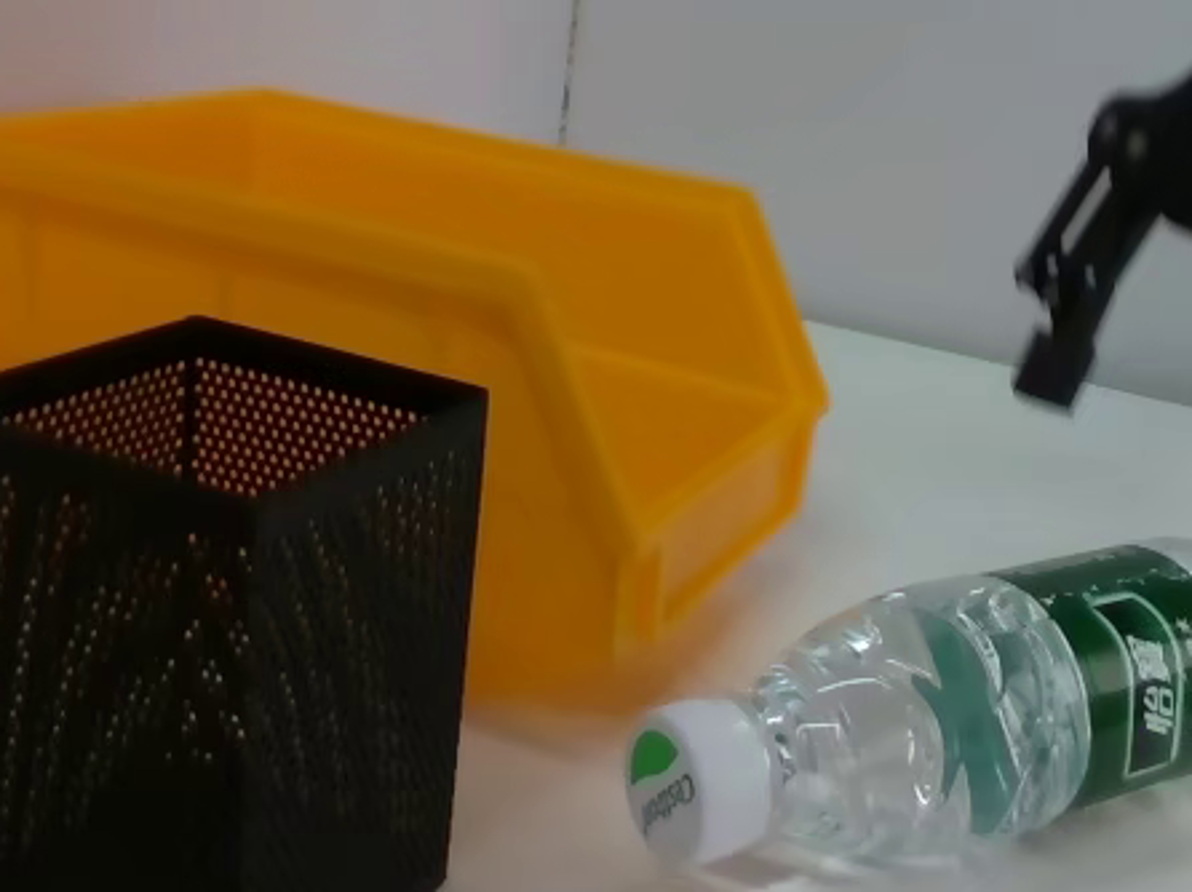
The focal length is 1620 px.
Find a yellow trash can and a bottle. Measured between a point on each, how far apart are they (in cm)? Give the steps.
Yellow trash can: pixel (538, 375), depth ≈ 37.2 cm
Bottle: pixel (990, 706), depth ≈ 36.0 cm
Gap in the image plane ≈ 12.5 cm
Depth gap = 37.2 − 36.0 = 1.2 cm
Distance = √(gap in the image plane² + depth gap²) = √(12.5² + 1.2²) = 12.6 cm
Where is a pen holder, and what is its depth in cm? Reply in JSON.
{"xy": [175, 644], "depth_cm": 26.5}
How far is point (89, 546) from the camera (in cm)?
26.7
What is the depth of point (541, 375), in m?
0.372
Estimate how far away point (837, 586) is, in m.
0.512
